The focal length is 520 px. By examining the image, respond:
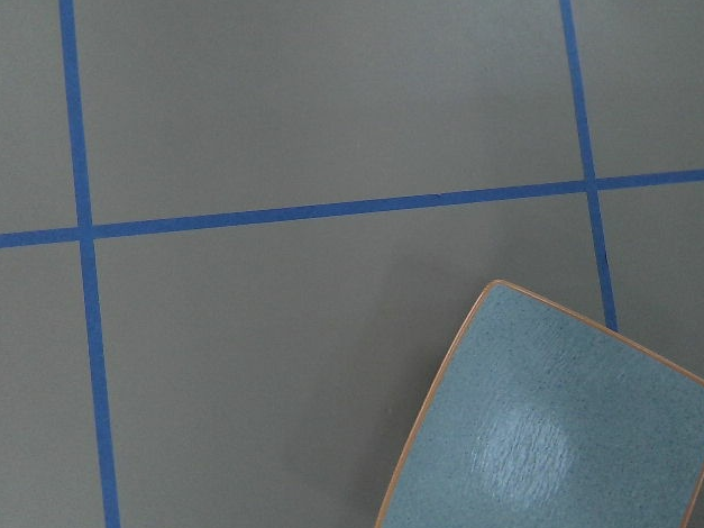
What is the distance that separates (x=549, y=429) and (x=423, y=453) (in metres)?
0.093

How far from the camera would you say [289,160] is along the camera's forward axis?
40.6 centimetres

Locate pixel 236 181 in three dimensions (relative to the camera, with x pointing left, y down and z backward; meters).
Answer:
(0.088, -0.063, -0.399)

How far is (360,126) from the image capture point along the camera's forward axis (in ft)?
1.363

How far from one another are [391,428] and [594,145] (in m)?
0.290

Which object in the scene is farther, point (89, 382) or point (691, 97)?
point (691, 97)

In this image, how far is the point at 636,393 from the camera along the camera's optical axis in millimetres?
378

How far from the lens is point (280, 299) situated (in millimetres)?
398

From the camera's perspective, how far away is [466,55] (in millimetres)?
431

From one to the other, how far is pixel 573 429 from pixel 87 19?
1.533 feet

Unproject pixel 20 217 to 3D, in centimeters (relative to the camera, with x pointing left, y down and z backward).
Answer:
(23.9, -3.4, -37.7)

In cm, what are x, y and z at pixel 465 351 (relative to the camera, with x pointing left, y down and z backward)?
(-7.7, 5.9, -35.3)

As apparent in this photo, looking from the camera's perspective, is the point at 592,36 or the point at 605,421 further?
the point at 592,36

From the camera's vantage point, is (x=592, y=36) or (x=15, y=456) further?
(x=592, y=36)

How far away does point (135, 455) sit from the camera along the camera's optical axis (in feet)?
1.237

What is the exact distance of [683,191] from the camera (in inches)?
17.76

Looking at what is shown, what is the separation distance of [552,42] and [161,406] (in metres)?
0.431

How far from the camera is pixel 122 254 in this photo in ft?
1.262

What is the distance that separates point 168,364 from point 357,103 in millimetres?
247

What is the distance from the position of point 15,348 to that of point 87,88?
0.197 m

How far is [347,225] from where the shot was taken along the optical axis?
1.341ft
